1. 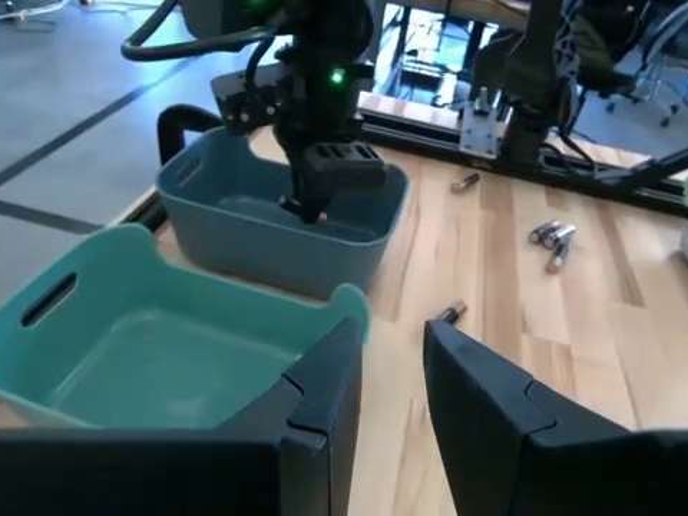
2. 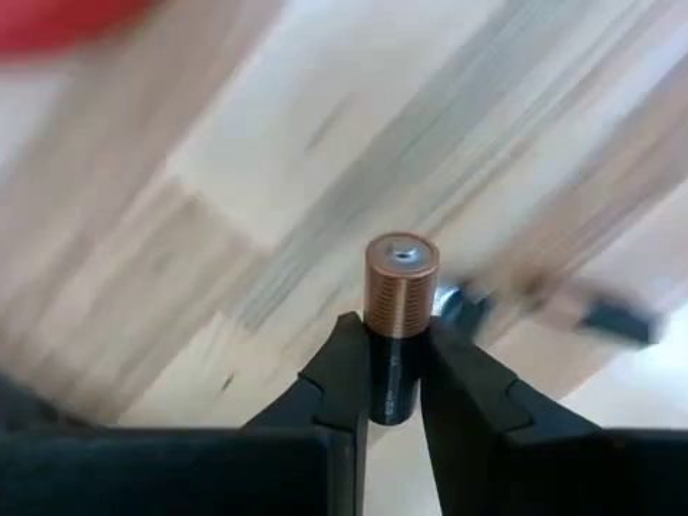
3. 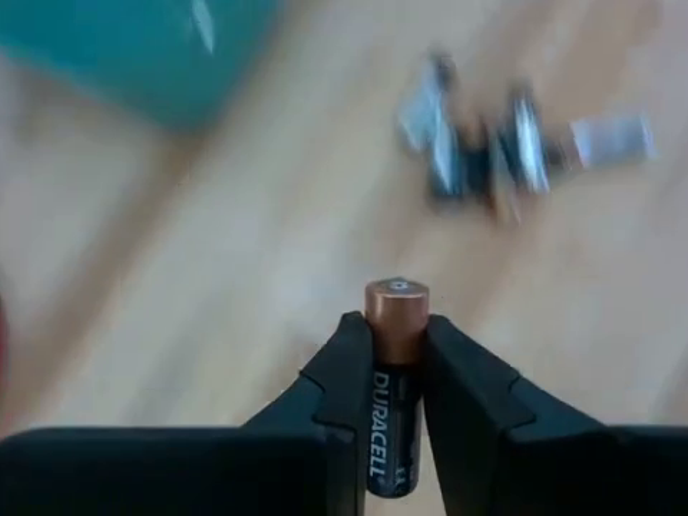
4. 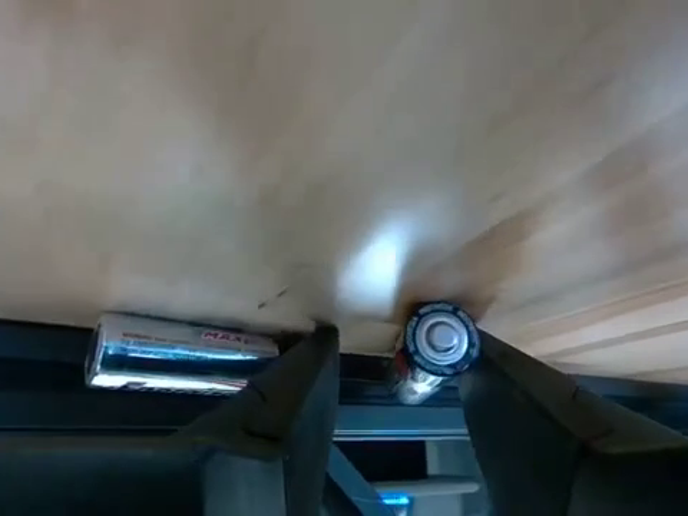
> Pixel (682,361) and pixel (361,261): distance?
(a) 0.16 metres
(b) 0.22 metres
(a) 0.16 metres
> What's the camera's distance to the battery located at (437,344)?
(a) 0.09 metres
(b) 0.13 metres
(a) 0.09 metres
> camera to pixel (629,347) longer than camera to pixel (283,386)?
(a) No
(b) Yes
(b) Yes
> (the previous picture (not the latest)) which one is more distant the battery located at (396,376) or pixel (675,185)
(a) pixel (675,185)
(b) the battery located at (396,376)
(a) pixel (675,185)
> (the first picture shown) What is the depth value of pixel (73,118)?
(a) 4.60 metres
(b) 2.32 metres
(b) 2.32 metres
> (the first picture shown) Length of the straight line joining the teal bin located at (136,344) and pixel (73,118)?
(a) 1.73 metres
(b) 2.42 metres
(b) 2.42 metres
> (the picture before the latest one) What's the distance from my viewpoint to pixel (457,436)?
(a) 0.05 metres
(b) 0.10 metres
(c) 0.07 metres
(c) 0.07 metres
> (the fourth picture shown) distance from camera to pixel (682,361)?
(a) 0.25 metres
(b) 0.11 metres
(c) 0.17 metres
(c) 0.17 metres
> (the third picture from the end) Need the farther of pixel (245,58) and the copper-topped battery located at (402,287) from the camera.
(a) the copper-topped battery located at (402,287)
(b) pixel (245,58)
(b) pixel (245,58)
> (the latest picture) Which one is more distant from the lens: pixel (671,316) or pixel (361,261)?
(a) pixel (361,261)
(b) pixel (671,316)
(b) pixel (671,316)
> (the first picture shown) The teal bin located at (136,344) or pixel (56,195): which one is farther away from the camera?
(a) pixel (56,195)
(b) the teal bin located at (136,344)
(a) pixel (56,195)
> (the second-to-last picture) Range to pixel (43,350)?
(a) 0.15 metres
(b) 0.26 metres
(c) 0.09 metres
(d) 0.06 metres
(b) 0.26 metres
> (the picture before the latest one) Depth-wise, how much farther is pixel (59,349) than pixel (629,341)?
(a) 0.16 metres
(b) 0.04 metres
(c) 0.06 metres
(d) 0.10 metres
(b) 0.04 metres
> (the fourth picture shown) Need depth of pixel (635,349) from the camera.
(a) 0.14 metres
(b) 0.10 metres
(a) 0.14 metres
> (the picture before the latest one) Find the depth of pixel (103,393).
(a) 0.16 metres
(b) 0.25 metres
(b) 0.25 metres
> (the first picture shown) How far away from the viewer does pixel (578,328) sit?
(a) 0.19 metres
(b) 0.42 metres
(b) 0.42 metres
